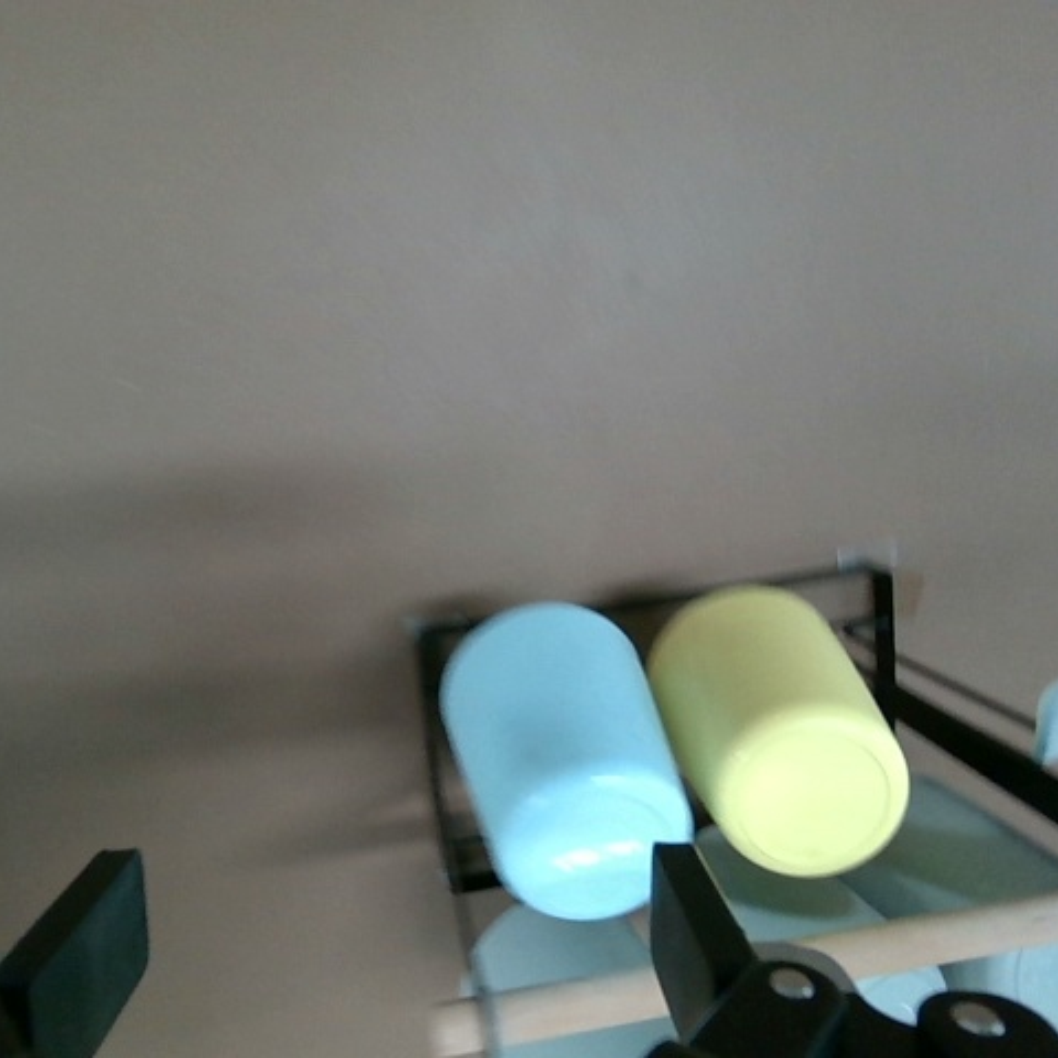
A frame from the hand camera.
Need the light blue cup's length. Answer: approximately 106 millimetres
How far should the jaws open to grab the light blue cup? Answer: approximately 65 millimetres
